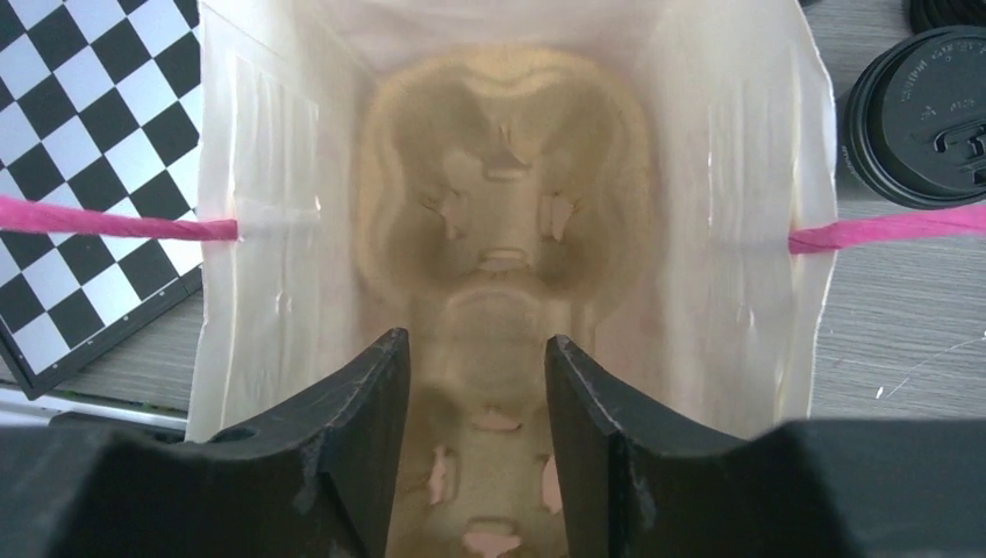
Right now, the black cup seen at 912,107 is twenty-five centimetres from the gripper tips.
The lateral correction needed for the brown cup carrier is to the right.
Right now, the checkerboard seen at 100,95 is thirty-nine centimetres from the gripper tips.
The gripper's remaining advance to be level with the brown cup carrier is five centimetres.
